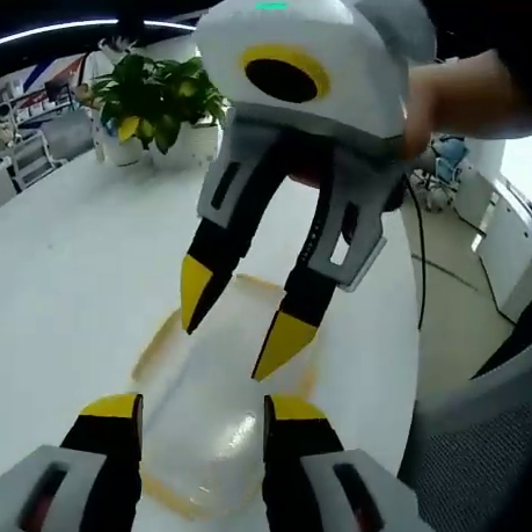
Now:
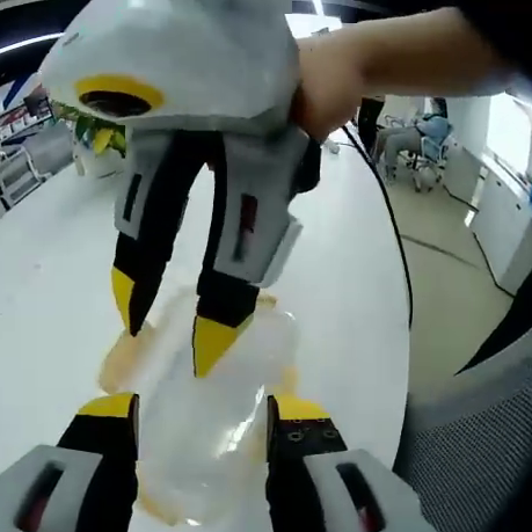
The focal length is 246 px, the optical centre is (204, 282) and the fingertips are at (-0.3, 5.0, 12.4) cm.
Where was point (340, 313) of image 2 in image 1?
[357, 324]
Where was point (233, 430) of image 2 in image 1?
[236, 428]
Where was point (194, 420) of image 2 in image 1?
[202, 415]
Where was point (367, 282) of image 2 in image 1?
[384, 295]
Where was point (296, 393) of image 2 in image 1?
[309, 396]
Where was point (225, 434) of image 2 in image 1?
[229, 431]
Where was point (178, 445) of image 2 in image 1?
[184, 441]
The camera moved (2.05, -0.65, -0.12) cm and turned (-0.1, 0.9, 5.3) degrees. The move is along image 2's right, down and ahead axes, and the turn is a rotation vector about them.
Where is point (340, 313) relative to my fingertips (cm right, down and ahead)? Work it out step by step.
Match in image 1: (357, 324)
Lens distortion: too large to triangulate
Depth by eye: about 25.0 cm
Right of the camera: about 15.5 cm
Down from the camera: about 3.6 cm
Offset = (right, down, depth) - fingertips = (15.5, 3.6, 25.0) - (-0.3, 5.0, 12.4) = (15.8, -1.4, 12.6) cm
Would closing now pinch that exact spot? no
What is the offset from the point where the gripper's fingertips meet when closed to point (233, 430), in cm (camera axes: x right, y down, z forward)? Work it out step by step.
Match in image 1: (236, 428)
Lens distortion: too large to triangulate
Depth by eye: about 18.8 cm
Right of the camera: about 2.5 cm
Down from the camera: about 13.1 cm
Offset = (right, down, depth) - fingertips = (2.5, 13.1, 18.8) - (-0.3, 5.0, 12.4) = (2.8, 8.1, 6.4) cm
Would closing now pinch that exact spot? no
